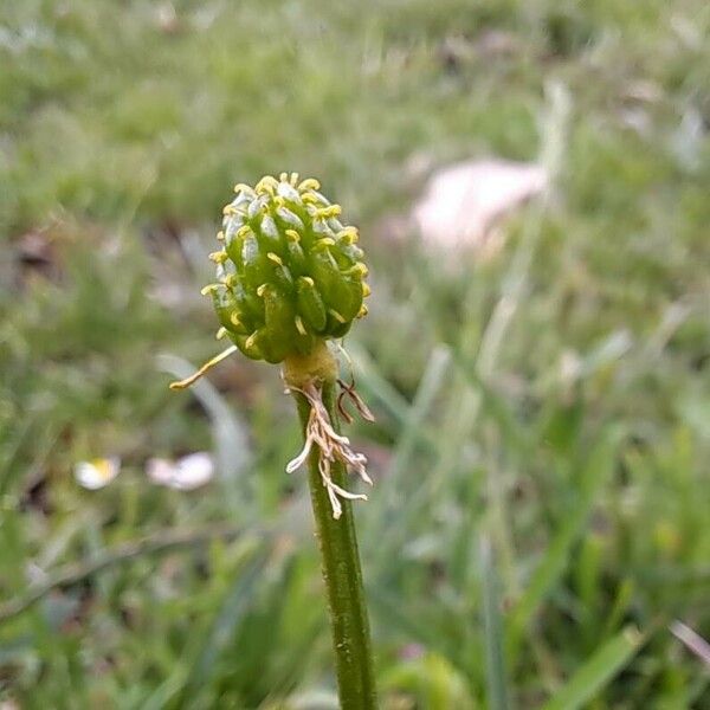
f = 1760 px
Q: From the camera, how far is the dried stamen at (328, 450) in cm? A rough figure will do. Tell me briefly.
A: From the lens, the dried stamen at (328, 450) is about 9 centimetres away.
